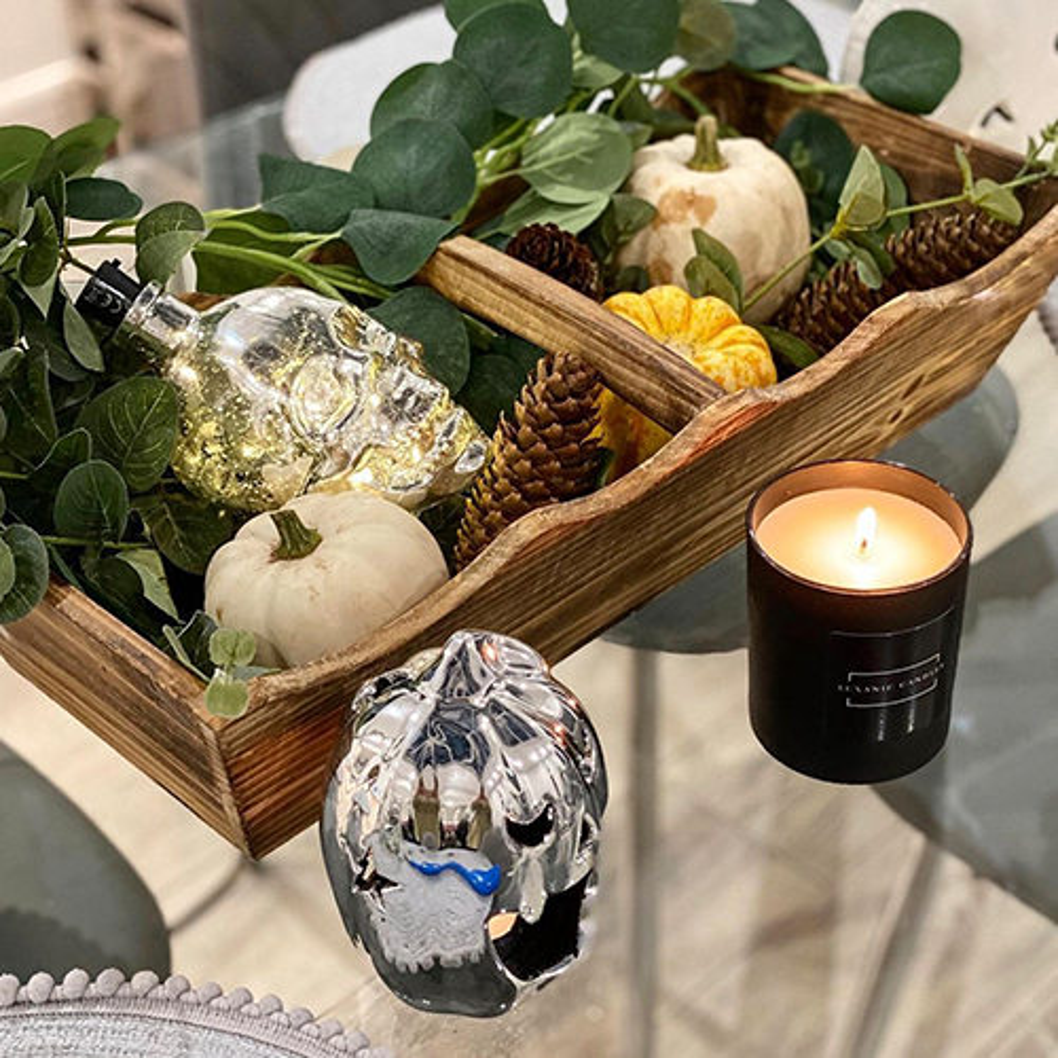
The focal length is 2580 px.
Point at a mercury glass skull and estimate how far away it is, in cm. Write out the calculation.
Pixel: (466, 824)
Opposite edges: (458, 1010), (475, 633)
Apparent size = √((475 - 458)² + (1010 - 633)²) = 377 px
Physical size ≈ 12.7 cm
Distance = focal length × physical size / apparent size = 2580 × 12.7 / 377 = 86.9 cm
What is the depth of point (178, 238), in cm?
100.0
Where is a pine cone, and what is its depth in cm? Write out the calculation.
Pixel: (910, 271)
Opposite edges: (783, 329), (1012, 225)
Apparent size = √((1012 - 783)² + (329 - 225)²) = 252 px
Physical size ≈ 10.7 cm
Distance = focal length × physical size / apparent size = 2580 × 10.7 / 252 = 109.5 cm
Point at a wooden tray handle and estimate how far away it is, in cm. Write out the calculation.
Pixel: (570, 329)
Opposite edges: (436, 252), (707, 405)
Apparent size = √((707 - 436)² + (405 - 252)²) = 311 px
Physical size ≈ 12.5 cm
Distance = focal length × physical size / apparent size = 2580 × 12.5 / 311 = 103.7 cm
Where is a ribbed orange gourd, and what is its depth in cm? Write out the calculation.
Pixel: (692, 343)
Opposite edges: (606, 447), (728, 305)
Apparent size = √((728 - 606)² + (447 - 305)²) = 187 px
Physical size ≈ 7.7 cm
Distance = focal length × physical size / apparent size = 2580 × 7.7 / 187 = 106.2 cm
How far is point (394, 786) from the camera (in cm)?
85.2
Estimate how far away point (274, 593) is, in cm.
93.7
